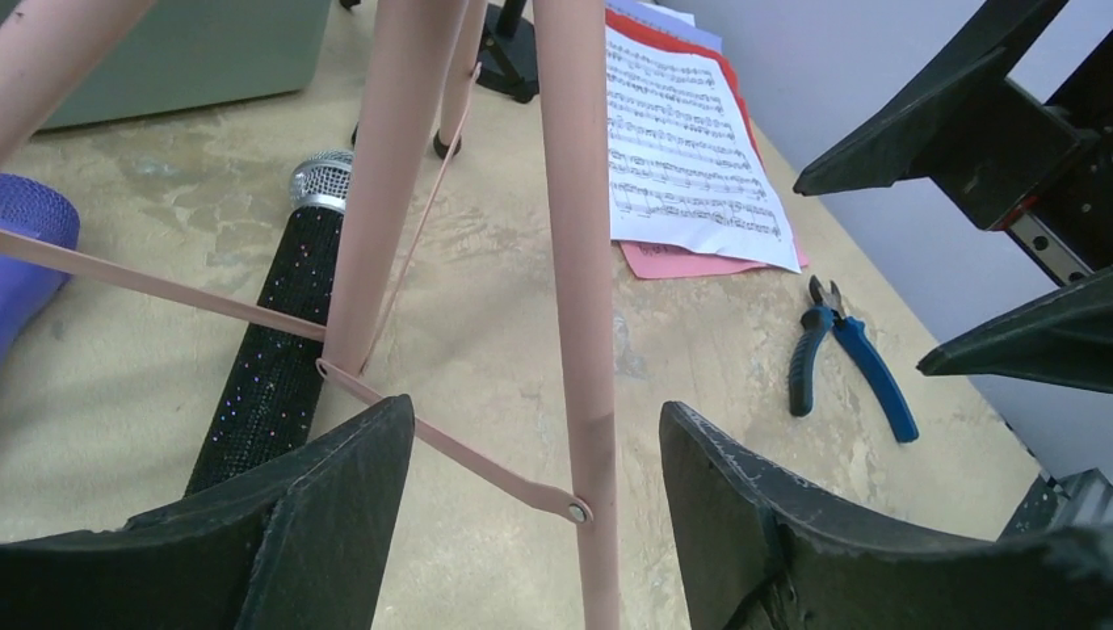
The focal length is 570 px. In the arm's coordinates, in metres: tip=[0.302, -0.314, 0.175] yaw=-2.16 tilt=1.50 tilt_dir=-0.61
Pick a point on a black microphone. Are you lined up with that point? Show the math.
Black microphone: at (260, 425)
Where the gripper would land, going straight down: (417, 561)
Offset right in the picture ≈ -0.079 m
Offset up in the picture ≈ 0.036 m
Picture right, in the arm's axes = (cos(yaw), sin(yaw)) = (cos(-2.16), sin(-2.16)) = (-0.556, -0.831)
Picture up, in the arm's axes = (-sin(yaw), cos(yaw)) = (0.831, -0.556)
Move = offset right × picture right + offset up × picture up = -0.079 × (-0.556, -0.831) + 0.036 × (0.831, -0.556) = (0.074, 0.046) m
Target = tip + move = (0.302, -0.314) + (0.074, 0.046) = (0.376, -0.268) m
Length of the move = √(0.074² + 0.046²) = 0.087 m
Lined up (within 0.02 m)? 0.087 ≥ 0.02, so no
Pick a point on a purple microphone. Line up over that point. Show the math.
Purple microphone: at (40, 217)
Where the gripper would land, going straight down: (417, 561)
Offset right in the picture ≈ -0.187 m
Offset up in the picture ≈ 0.106 m
Picture right, in the arm's axes = (cos(yaw), sin(yaw)) = (cos(-2.16), sin(-2.16)) = (-0.556, -0.831)
Picture up, in the arm's axes = (-sin(yaw), cos(yaw)) = (0.831, -0.556)
Move = offset right × picture right + offset up × picture up = -0.187 × (-0.556, -0.831) + 0.106 × (0.831, -0.556) = (0.192, 0.096) m
Target = tip + move = (0.302, -0.314) + (0.192, 0.096) = (0.494, -0.218) m
Length of the move = √(0.192² + 0.096²) = 0.215 m
Lined up already (within 0.02 m)? 0.215 ≥ 0.02, so no
